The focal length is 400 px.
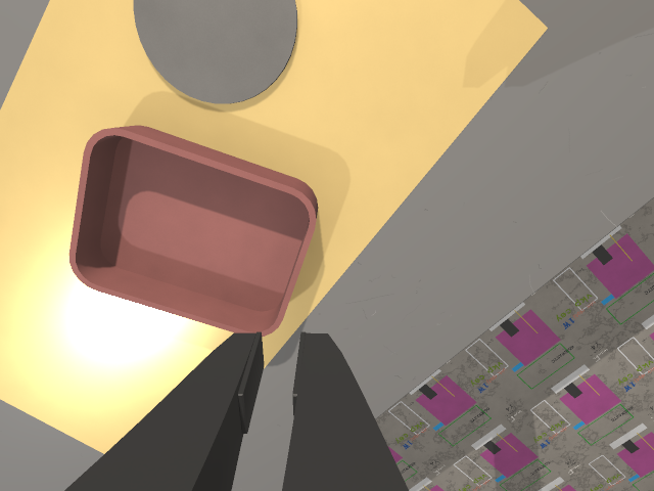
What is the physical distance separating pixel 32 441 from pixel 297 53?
0.407 meters

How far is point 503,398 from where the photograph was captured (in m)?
1.289

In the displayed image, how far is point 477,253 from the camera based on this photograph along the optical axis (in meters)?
0.302

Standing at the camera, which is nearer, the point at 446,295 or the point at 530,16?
the point at 530,16

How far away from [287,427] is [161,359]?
0.124 meters

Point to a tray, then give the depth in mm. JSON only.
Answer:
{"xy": [189, 229], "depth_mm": 296}

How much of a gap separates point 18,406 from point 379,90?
40.1cm

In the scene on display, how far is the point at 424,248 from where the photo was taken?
301 millimetres

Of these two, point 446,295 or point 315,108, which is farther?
point 446,295

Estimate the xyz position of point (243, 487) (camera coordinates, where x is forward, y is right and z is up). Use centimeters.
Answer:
(38.3, -7.9, -22.9)

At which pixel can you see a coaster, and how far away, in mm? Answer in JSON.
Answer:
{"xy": [218, 44], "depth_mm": 254}

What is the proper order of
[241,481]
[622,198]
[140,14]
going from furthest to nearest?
1. [241,481]
2. [622,198]
3. [140,14]

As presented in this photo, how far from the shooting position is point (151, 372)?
34.1 cm

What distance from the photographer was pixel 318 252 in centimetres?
30.3

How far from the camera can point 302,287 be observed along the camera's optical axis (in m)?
0.313

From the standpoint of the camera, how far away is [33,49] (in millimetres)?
260

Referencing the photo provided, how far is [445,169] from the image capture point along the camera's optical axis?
28.2 centimetres

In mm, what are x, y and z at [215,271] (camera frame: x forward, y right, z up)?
(307, -85, -20)

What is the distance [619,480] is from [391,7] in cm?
178.1
